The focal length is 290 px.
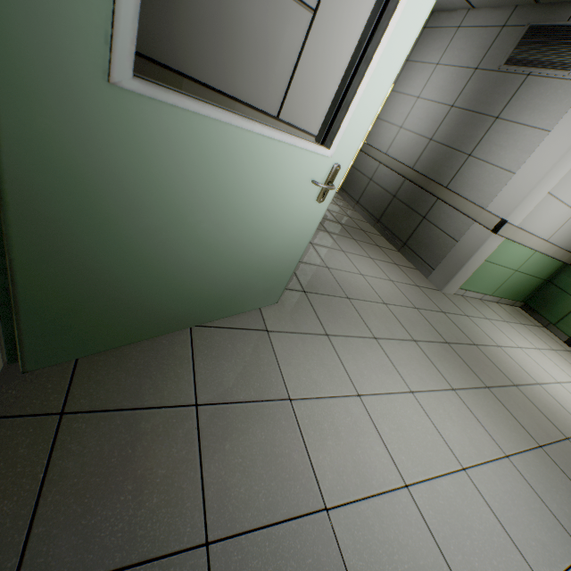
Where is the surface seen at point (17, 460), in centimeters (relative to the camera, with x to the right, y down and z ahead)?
(-87, 57, 93)

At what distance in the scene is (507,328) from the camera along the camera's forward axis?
395cm

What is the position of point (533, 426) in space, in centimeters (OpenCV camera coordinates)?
(201, 114, 232)

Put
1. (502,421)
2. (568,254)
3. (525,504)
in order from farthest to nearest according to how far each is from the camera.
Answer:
(568,254)
(502,421)
(525,504)

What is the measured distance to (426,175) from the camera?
177 inches

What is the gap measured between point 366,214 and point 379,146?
4.34 feet

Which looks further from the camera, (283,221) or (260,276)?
(260,276)

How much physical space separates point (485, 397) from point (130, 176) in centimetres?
289

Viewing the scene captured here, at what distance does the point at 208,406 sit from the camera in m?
1.34

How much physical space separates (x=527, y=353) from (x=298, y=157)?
3943 millimetres

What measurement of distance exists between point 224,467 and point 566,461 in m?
2.61

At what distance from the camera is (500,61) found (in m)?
3.75

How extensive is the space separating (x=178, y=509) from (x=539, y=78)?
5.19 m

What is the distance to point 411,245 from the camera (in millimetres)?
4566

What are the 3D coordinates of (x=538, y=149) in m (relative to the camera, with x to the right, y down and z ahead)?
(2.86, -1.54, 3.23)

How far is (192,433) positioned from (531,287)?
5827 mm

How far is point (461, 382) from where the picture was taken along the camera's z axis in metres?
2.40

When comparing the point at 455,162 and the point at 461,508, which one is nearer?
the point at 461,508

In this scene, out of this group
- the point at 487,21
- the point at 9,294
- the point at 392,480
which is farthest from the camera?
the point at 487,21

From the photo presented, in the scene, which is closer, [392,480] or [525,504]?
[392,480]

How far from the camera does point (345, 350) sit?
2096 mm

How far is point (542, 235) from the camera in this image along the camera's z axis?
12.9 feet

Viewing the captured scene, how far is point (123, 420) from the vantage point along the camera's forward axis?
1.15 meters
